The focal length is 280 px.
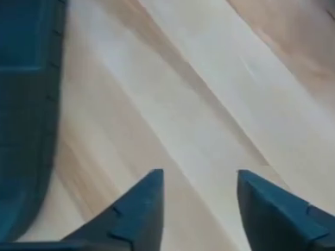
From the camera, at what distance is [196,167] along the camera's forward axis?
178 mm

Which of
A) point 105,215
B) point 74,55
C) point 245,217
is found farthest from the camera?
point 74,55

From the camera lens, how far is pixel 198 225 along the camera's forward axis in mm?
174

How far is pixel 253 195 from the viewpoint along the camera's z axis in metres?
0.087

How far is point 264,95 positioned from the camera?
16.9 cm

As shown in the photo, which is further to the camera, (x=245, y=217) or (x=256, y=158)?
(x=256, y=158)

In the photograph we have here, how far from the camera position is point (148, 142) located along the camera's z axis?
0.624 feet

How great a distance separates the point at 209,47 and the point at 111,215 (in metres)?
0.142

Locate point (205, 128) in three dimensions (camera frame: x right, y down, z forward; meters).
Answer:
(0.024, 0.002, 0.179)

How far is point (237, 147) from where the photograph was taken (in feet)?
0.561

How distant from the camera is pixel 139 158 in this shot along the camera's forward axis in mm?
191

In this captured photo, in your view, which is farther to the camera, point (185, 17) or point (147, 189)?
point (185, 17)

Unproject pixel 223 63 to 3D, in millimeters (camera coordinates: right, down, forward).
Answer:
(36, -39, 179)

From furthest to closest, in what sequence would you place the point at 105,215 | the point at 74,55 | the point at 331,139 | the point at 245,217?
the point at 74,55
the point at 331,139
the point at 245,217
the point at 105,215

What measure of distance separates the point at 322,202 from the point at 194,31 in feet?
0.430

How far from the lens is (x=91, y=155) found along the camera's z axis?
203 mm

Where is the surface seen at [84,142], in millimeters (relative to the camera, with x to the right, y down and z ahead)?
(-60, 12, 206)

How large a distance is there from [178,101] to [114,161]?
6.1 cm

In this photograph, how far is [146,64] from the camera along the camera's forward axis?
0.196 metres

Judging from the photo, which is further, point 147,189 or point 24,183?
point 24,183

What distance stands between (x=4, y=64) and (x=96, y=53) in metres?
0.060

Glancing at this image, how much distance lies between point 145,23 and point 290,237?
0.172m

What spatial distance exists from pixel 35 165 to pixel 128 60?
93mm
